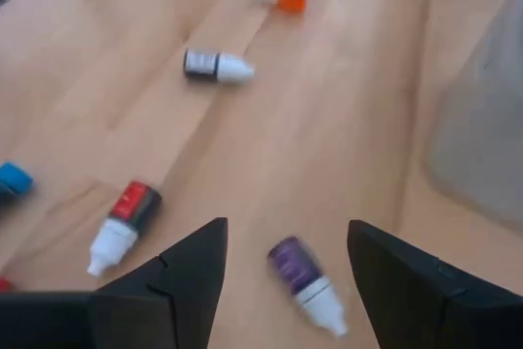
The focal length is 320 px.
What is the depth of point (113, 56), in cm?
23.2
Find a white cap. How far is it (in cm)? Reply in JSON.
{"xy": [235, 72], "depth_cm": 21.9}
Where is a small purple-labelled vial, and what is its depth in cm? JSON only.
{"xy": [293, 263], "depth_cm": 14.9}
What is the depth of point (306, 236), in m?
0.175
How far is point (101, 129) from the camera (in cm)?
19.8
